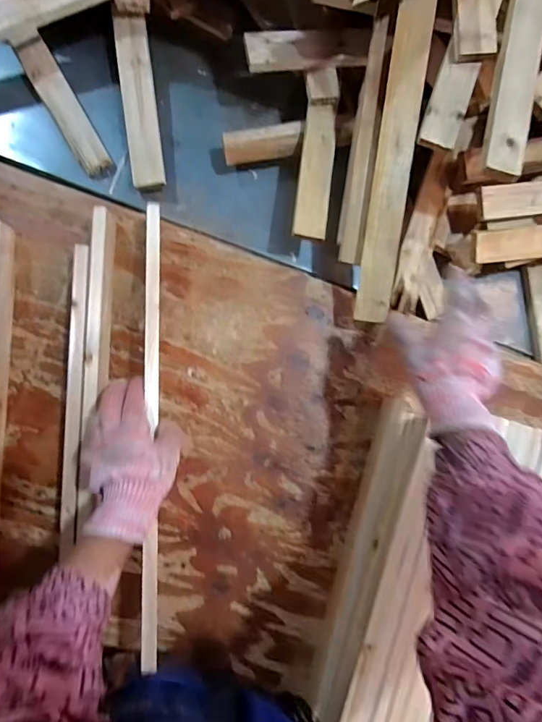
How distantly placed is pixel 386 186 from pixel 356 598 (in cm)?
48.1

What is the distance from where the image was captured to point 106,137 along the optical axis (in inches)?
21.92

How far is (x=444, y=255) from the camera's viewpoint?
57.4 cm

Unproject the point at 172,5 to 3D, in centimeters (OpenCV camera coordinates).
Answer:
(-13.1, -47.4, 55.7)

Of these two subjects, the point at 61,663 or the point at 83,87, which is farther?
the point at 83,87

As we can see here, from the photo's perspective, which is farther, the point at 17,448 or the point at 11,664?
the point at 17,448

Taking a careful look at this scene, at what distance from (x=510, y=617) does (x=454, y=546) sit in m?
0.06

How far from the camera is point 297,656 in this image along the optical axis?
20.73 inches

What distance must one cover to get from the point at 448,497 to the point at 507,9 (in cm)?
53.4

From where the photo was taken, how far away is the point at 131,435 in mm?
424

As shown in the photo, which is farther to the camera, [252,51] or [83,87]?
[83,87]

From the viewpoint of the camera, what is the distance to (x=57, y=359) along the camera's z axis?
0.53 m

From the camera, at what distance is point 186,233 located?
55.6 centimetres

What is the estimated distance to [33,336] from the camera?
51.9 cm

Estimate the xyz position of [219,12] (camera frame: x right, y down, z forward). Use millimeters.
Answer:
(-70, -478, 572)

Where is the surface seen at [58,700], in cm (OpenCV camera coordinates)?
(-14.4, 23.1, 29.5)

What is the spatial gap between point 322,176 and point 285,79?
176 mm

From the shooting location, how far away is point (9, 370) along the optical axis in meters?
0.51

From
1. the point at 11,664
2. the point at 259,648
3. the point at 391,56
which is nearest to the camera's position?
the point at 11,664

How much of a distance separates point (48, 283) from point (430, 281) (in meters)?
0.48

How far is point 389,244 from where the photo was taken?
50.2 centimetres

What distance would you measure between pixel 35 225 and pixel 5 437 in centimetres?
26.3

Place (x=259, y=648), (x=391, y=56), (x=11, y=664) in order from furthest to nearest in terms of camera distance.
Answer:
1. (x=259, y=648)
2. (x=391, y=56)
3. (x=11, y=664)
